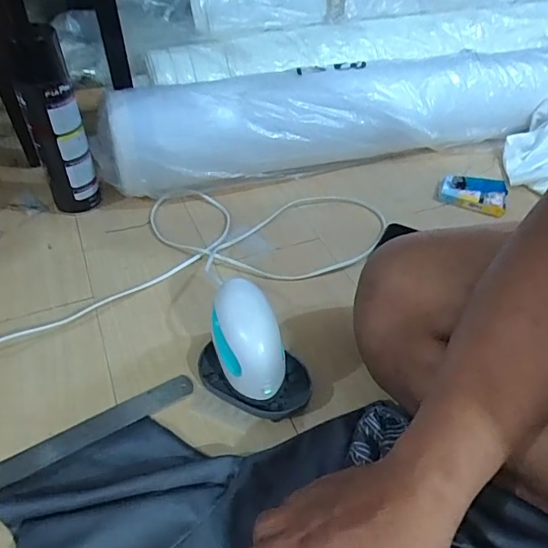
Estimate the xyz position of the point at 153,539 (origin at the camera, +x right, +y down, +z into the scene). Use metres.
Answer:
(-0.094, 0.207, 0.369)

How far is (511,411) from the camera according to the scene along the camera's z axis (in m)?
0.306

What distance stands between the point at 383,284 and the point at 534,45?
0.774m

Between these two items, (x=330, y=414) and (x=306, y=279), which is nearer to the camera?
(x=330, y=414)

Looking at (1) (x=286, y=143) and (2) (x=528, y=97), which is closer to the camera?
(1) (x=286, y=143)

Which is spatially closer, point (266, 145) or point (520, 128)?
point (266, 145)

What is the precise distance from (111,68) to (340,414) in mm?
623

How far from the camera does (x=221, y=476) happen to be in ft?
1.328

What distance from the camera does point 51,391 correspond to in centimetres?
47.5

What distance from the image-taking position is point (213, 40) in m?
0.772

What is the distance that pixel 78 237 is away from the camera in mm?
637

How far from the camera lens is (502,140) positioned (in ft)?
2.746

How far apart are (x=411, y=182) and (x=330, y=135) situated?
158 millimetres

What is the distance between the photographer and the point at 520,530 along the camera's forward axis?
0.349 meters

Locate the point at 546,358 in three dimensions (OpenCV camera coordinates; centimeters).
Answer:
(18.2, 5.7, 31.7)

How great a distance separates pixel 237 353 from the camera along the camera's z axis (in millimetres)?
407

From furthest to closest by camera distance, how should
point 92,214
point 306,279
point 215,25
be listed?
1. point 215,25
2. point 92,214
3. point 306,279

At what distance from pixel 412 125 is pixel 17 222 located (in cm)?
61.2

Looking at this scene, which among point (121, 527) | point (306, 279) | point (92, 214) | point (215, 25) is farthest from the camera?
point (215, 25)

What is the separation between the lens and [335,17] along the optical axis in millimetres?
840

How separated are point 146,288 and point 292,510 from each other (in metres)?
0.329

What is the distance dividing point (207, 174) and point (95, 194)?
0.530ft

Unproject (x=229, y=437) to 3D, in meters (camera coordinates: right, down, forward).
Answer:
(-0.042, 0.155, 0.448)
